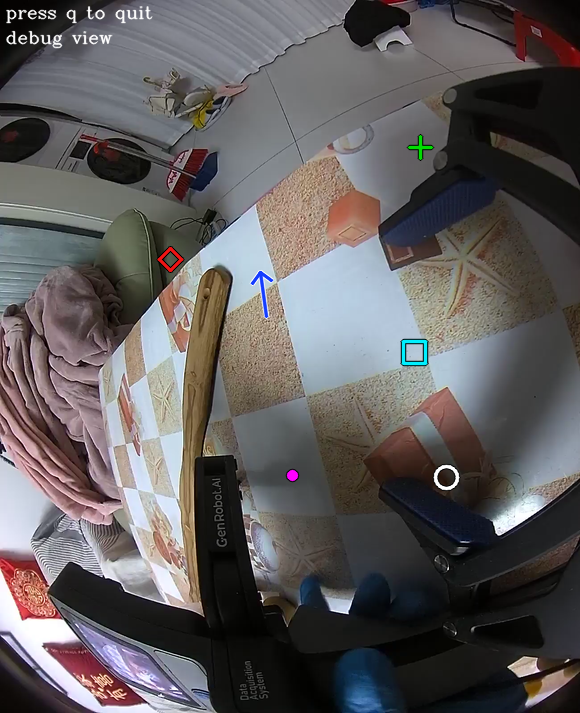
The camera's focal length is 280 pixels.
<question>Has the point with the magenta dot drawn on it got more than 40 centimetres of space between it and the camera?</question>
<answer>no</answer>
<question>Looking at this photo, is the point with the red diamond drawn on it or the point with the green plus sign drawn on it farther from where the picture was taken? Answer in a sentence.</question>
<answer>The point with the red diamond drawn on it is further away.</answer>
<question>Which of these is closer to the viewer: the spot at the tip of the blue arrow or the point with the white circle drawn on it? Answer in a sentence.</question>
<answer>It's the point with the white circle drawn on it.</answer>
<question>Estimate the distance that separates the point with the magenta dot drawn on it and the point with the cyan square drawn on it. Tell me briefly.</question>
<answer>Just about 9 centimetres.</answer>
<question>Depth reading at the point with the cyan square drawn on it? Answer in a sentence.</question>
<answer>The point with the cyan square drawn on it sits about 11 centimetres away.</answer>
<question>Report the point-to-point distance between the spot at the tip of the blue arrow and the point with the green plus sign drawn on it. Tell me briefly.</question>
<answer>Around 12 centimetres.</answer>
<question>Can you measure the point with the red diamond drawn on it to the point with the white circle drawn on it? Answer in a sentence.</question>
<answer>I'd say 81 centimetres.</answer>
